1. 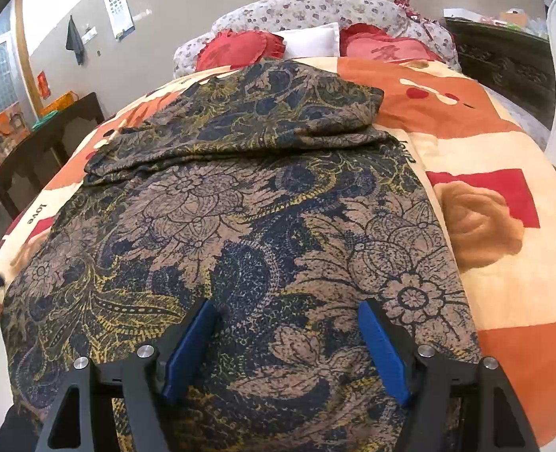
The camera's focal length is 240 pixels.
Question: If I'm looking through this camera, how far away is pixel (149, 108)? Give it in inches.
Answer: ~17.1 in

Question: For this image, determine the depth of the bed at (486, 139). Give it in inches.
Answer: ~8.5 in

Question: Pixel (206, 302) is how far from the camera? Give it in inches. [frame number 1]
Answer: ~3.9 in

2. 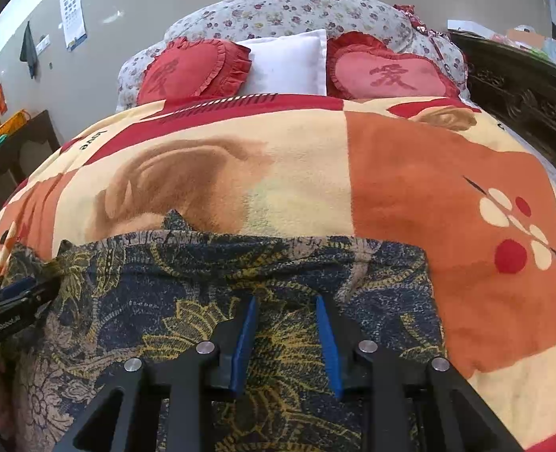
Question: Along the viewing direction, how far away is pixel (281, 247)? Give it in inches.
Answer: ~4.7 in

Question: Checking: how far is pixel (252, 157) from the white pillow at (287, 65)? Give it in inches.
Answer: ~21.8 in

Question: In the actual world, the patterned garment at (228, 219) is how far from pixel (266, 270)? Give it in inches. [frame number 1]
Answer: ~2.0 in

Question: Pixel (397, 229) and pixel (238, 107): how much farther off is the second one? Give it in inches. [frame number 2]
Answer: ~4.6 in

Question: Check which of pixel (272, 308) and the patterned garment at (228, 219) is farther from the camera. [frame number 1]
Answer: the patterned garment at (228, 219)

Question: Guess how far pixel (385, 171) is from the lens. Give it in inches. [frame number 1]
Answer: ~7.1 in

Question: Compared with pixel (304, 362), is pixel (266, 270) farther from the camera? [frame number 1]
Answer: yes

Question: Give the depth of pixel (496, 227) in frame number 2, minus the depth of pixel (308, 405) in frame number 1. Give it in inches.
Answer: 2.2 in

